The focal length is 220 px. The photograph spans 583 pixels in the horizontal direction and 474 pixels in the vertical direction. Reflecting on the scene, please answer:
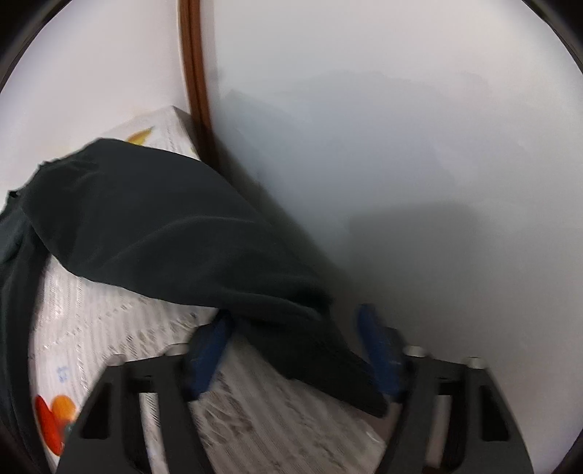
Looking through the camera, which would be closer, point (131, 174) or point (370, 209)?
point (370, 209)

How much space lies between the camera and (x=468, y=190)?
0.265ft

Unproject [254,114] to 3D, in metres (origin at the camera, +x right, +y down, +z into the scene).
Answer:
(-0.047, -0.164, 0.238)

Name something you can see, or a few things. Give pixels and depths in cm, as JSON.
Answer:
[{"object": "white wall", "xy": [400, 182], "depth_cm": 11.4}]

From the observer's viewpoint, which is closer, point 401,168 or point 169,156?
point 401,168

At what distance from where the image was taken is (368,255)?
16.5 cm

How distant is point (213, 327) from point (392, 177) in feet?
0.399

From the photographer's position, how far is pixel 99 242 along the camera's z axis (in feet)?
0.412

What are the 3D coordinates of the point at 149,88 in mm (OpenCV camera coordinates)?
(-316, -353, 325)

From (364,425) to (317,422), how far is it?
23mm

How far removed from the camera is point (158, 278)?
0.356ft

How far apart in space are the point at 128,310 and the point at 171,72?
50.9 cm

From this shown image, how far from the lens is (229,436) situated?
0.072m

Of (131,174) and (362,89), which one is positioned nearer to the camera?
(362,89)

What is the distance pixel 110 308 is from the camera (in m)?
0.104

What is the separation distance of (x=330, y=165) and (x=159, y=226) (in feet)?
0.441

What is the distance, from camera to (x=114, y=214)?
0.472ft

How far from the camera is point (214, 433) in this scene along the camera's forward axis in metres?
0.071
